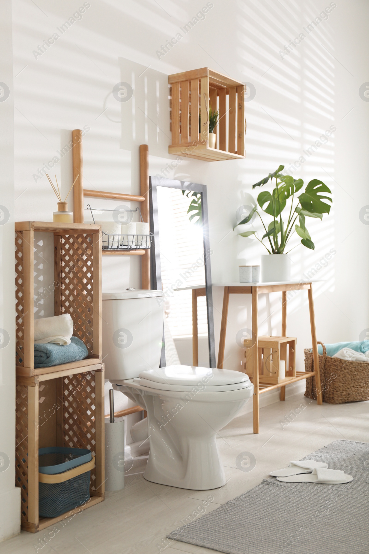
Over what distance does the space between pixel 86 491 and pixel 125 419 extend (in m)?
0.57

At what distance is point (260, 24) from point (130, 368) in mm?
2602

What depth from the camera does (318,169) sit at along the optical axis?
441cm

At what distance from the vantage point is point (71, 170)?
228cm

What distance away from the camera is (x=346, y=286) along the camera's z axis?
16.0ft

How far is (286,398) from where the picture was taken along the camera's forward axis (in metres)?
3.79

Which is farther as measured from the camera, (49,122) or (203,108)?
(203,108)

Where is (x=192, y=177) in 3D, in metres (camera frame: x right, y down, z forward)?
(0.04, -0.56, 3.01)

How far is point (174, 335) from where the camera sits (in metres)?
2.78

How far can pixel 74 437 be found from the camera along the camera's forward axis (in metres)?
2.19

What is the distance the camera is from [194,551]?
65.9 inches

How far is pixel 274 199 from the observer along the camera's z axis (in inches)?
133

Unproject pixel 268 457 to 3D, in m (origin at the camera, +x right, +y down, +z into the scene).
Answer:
(0.40, 0.85, 2.52)

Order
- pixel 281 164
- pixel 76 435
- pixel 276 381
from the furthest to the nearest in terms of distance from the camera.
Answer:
pixel 281 164 > pixel 276 381 > pixel 76 435

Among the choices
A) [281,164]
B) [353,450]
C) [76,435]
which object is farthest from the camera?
[281,164]

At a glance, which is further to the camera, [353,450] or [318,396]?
[318,396]

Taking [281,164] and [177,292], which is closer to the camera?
[177,292]

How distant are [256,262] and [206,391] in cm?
170

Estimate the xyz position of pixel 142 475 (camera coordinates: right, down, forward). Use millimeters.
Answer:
(-184, 869, 2344)

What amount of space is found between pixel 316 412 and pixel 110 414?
165 centimetres

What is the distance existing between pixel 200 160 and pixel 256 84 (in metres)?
0.90

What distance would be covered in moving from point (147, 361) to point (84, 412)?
359 mm

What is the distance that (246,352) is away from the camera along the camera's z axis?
340 centimetres
